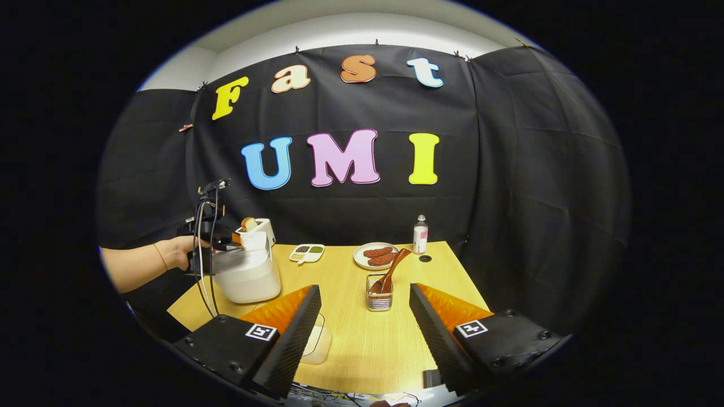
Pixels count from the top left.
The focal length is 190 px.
Question: How far would I have to move to get from the point at (315, 77) to the point at (409, 157) in a straight line?
[A] 0.726 metres [B] 0.394 metres
Answer: A

Question: Depth-wise, which is further back, the point at (421, 312) or the point at (340, 80)?
[A] the point at (421, 312) [B] the point at (340, 80)
Answer: B

Question: Depth of the point at (500, 283) from the viewer?
[A] 1.442 metres [B] 0.706 metres [C] 0.494 metres [D] 1.009 metres
Answer: B

Question: Let me know the depth of the point at (409, 157).
[A] 0.289 metres [B] 0.499 metres [C] 0.863 metres [D] 0.167 metres
Answer: C

Question: What distance separates the point at (315, 77) from the camera?
[A] 0.710 metres [B] 2.175 metres [C] 0.406 metres [D] 1.243 metres
Answer: A

Question: Less than 2 metres from the camera: is that where the point at (334, 163) is?
[A] No [B] Yes
Answer: B

Question: How far does the point at (503, 227) lie from the point of view of this shot?
[A] 0.287 metres [B] 0.462 metres [C] 0.746 metres
Answer: C

